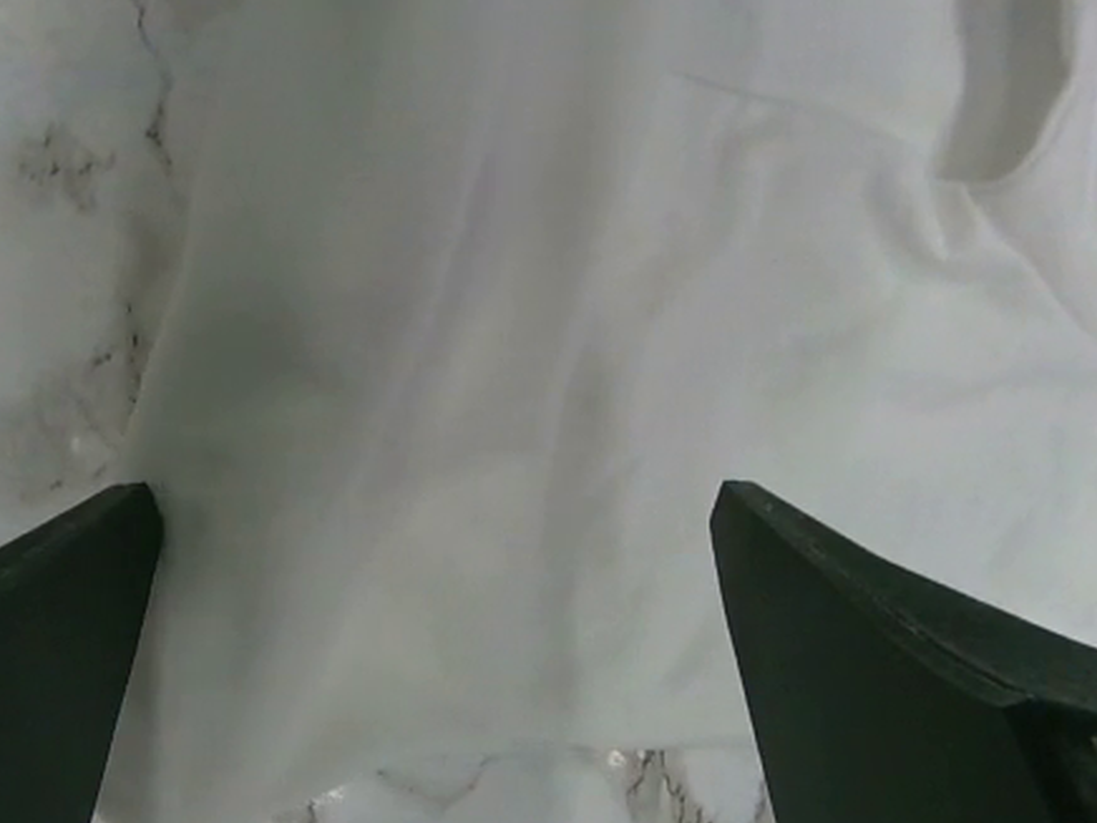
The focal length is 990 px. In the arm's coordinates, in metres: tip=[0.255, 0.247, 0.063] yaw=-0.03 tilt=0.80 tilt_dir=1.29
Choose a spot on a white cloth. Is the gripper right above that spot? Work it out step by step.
White cloth: pixel (678, 134)
Spot straight below the gripper: (386, 463)
Offset right in the image ≈ 0.062 m
Offset up in the image ≈ 0.064 m
Image right, in the arm's axes = (cos(yaw), sin(yaw)) = (cos(-0.03), sin(-0.03)) = (1.000, -0.030)
Image up, in the arm's axes = (-sin(yaw), cos(yaw)) = (0.030, 1.000)
Move = offset right · image right + offset up · image up = 0.062 · (1.000, -0.030) + 0.064 · (0.030, 1.000) = (0.064, 0.062) m
New position = tip + move = (0.255, 0.247) + (0.064, 0.062) = (0.319, 0.309) m
Length of the move = √(0.064² + 0.062²) = 0.089 m
Lined up (within 0.02 m)? 0.089 ≥ 0.02, so no
